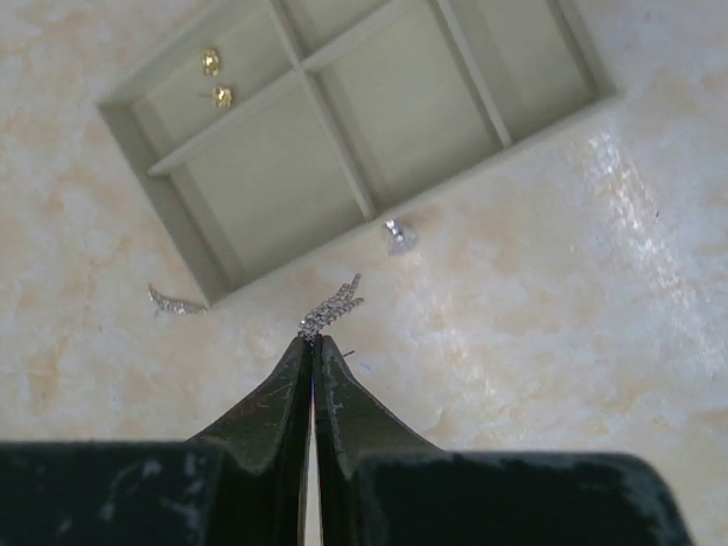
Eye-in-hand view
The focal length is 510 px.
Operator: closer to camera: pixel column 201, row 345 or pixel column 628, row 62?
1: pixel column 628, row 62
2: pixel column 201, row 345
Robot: 1
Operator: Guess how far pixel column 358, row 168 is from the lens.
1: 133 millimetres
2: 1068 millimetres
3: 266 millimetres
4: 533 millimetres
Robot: 3
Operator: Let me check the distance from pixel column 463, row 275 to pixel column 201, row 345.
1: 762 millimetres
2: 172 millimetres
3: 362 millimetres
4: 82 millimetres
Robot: 2
